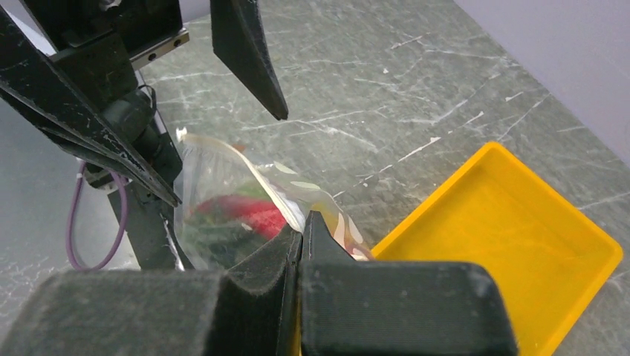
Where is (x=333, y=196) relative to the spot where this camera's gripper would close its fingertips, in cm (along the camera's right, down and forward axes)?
(2.8, 1.4, 39.6)

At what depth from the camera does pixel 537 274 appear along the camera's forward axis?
503 millimetres

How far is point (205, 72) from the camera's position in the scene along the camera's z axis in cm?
64.1

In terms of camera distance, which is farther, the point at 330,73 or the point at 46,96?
the point at 330,73

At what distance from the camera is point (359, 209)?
0.538 m

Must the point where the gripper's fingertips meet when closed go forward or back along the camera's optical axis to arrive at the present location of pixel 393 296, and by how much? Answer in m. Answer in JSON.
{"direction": "back", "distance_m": 0.117}

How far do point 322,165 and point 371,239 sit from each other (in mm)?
153

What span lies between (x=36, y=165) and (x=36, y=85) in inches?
21.62

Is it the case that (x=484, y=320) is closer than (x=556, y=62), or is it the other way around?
(x=484, y=320)

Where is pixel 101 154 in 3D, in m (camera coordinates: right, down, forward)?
(-0.126, -0.013, 0.183)

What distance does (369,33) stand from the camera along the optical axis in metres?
0.702

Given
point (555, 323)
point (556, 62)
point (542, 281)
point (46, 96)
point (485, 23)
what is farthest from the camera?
point (485, 23)

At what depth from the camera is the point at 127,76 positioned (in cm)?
19.8

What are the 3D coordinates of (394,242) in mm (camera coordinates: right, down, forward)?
(107, 95, 467)

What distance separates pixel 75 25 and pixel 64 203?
47.5cm

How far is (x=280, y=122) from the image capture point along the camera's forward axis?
1.969ft

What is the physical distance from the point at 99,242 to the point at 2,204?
180 millimetres

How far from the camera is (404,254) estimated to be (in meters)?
0.508

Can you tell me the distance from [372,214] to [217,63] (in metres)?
0.432

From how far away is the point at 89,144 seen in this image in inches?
6.68

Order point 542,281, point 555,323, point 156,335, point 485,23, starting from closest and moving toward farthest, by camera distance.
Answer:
point 156,335 < point 555,323 < point 542,281 < point 485,23

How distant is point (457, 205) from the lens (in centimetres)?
54.4

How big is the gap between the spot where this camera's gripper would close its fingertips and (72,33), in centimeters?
15.3

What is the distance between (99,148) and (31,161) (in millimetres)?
544

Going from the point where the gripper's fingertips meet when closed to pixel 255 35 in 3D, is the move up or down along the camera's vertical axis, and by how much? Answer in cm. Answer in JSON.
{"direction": "up", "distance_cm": 10.5}

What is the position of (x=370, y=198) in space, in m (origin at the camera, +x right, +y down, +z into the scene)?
(0.084, 0.037, 0.547)

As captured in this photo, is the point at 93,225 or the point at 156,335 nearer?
the point at 156,335
